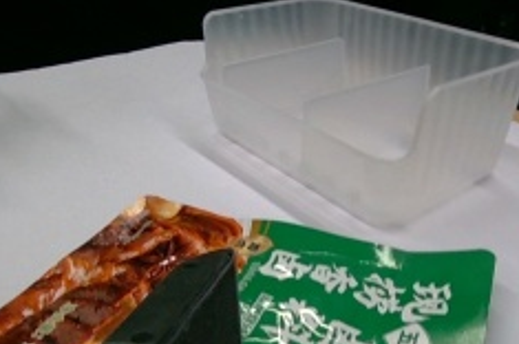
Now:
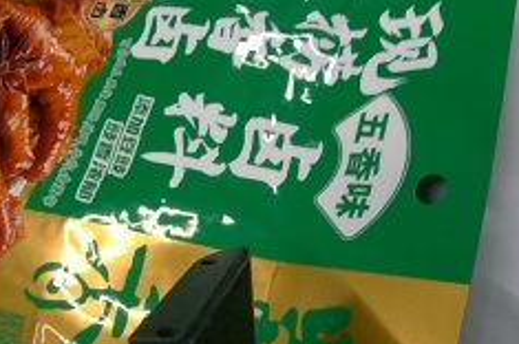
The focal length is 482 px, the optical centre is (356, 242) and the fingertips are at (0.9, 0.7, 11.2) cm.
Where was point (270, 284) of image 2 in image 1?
out of view
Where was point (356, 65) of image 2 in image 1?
[398, 305]
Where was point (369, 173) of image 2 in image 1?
out of view
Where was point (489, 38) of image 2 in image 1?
[477, 306]
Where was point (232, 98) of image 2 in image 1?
[323, 307]
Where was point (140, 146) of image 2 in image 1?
[260, 321]
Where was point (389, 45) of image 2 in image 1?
[419, 299]
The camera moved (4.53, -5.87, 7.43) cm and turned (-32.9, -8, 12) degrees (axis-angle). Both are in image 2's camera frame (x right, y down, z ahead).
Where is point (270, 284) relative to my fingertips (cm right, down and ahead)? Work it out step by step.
Same point in image 1: out of view, so can't triangulate
Estimated depth: about 12.4 cm
Right of the camera = (x - centre x) * depth / focal length = (270 - 356) * 12.4 / 482 = -2.2 cm
Down from the camera = (y - centre y) * depth / focal length = (284 - 242) * 12.4 / 482 = 1.1 cm
Offset = (right, down, depth) - fingertips = (-2.2, 1.1, 12.4) - (0.9, 0.7, 11.2) = (-3.1, 0.4, 1.2) cm
Between the fingers? maybe
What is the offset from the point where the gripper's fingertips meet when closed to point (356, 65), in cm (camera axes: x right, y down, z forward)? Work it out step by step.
Same point in image 1: (398, 305)
Lens distortion: small
With the camera's turn undone = (398, 305) rotated by (32.9, 8, -12) degrees = (458, -8)
Parallax in x = 458 - 356 = 102 px
Pixels from centre = 458 - 356 = 102 px
Depth = (focal length * move right - pixels from centre * move ahead) / parallax = (482 * 4.53 - 102 * 7.43) / 102 = (2183.46 - 757.86) / 102 = 1425.6 / 102 = 14.0 cm
Right of the camera = (x - centre x) * depth / focal length = (356 - 356) * 14.0 / 482 = 0.0 cm
Down from the camera = (y - centre y) * depth / focal length = (65 - 242) * 14.0 / 482 = -5.1 cm
Offset = (right, down, depth) - fingertips = (0.0, -5.1, 14.0) - (0.9, 0.7, 11.2) = (-0.9, -5.8, 2.8) cm
Between the fingers? no
